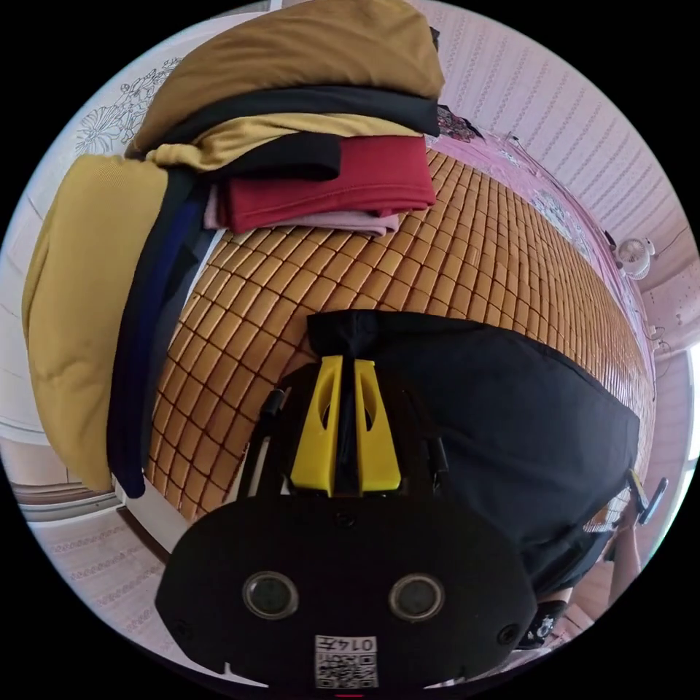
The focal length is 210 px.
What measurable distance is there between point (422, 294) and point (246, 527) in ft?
0.908

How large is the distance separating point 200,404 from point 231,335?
92mm

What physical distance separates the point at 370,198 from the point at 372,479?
0.853ft

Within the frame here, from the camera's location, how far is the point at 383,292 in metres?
0.249

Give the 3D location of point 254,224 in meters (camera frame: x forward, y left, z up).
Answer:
(0.186, 0.109, 0.146)

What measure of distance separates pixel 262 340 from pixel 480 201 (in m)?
0.533

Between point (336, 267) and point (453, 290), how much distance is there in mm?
166

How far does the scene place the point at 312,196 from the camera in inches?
7.15

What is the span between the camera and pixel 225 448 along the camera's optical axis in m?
0.192

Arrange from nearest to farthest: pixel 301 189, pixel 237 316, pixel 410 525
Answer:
pixel 410 525 → pixel 301 189 → pixel 237 316

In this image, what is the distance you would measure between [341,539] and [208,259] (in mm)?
356

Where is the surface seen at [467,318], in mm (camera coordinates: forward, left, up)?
(251, -158, 52)

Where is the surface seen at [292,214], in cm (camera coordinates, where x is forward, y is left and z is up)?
(19.1, 6.6, 15.8)

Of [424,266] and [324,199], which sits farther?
[424,266]

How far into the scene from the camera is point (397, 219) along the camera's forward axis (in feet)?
0.813

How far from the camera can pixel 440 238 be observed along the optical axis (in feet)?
0.933

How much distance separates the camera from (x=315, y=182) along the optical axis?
0.567 feet

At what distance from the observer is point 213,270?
0.242 m

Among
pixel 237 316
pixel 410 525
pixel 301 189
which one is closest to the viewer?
pixel 410 525

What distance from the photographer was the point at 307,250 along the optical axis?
0.842 feet

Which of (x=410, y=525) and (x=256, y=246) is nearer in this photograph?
(x=410, y=525)

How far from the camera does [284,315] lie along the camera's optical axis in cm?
23.3

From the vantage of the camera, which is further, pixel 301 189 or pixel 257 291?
pixel 257 291
